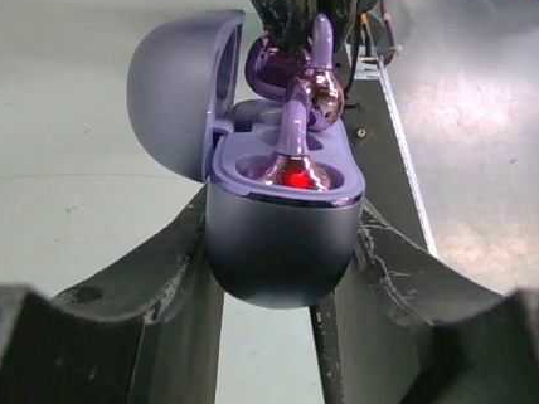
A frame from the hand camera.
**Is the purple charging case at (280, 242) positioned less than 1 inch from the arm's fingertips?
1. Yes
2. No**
2.

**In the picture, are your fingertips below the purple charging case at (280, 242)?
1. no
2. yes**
1.

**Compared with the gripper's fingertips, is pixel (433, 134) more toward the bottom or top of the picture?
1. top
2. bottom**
1.

